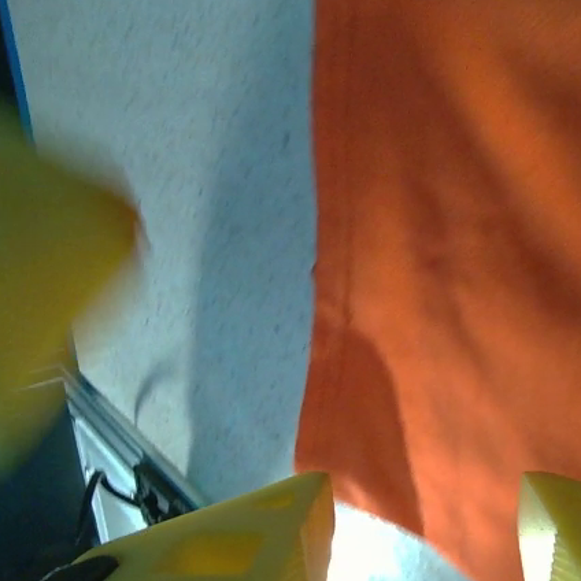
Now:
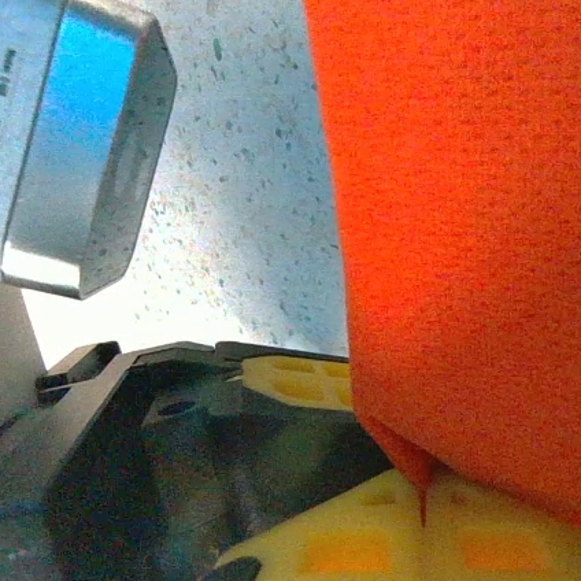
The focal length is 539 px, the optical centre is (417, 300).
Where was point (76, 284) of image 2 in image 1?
moved
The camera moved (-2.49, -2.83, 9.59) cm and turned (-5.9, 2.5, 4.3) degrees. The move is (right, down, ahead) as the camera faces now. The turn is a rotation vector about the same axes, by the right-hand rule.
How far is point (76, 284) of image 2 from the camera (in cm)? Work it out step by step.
Match in image 1: it moved, so can't triangulate
Depth ≈ 7.8 cm
